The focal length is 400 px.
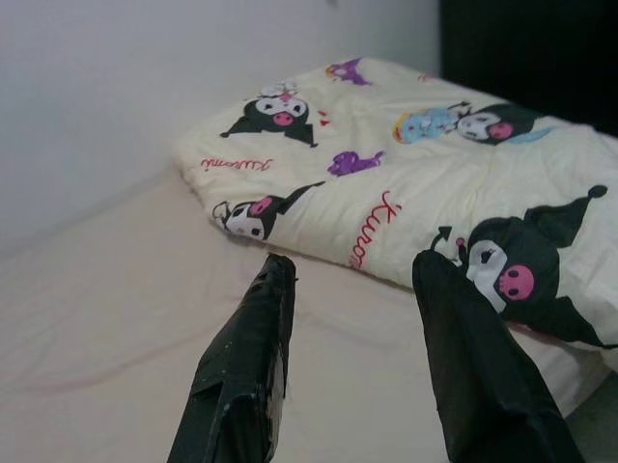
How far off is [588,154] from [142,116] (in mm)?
847

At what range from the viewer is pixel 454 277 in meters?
0.09

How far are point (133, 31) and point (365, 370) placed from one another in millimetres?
807

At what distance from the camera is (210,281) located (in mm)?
672

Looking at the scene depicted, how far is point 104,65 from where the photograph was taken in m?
0.82

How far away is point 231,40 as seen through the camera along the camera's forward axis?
917 millimetres

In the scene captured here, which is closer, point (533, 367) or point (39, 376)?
point (533, 367)

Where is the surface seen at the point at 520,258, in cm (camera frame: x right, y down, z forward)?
(24.0, 3.1, 45.7)

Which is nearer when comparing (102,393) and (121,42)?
(102,393)

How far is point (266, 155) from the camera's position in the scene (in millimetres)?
835

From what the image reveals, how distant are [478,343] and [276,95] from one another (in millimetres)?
953

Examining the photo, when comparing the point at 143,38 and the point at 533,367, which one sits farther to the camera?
the point at 143,38

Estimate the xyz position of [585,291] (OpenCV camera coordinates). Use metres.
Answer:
(0.287, 0.064, 0.416)

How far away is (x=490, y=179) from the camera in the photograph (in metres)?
0.53

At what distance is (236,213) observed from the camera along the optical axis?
0.69 meters

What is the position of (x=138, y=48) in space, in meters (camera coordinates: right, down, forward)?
(-0.371, -0.388, 0.836)

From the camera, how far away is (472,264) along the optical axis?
0.50m

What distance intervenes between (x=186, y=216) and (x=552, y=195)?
65.3 centimetres

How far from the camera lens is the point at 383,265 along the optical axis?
561 millimetres

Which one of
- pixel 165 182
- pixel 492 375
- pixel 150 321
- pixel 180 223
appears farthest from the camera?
pixel 165 182

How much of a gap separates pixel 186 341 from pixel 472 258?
0.42 m

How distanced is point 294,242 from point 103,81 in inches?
22.19

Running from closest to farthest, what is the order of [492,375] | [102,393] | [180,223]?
1. [492,375]
2. [102,393]
3. [180,223]
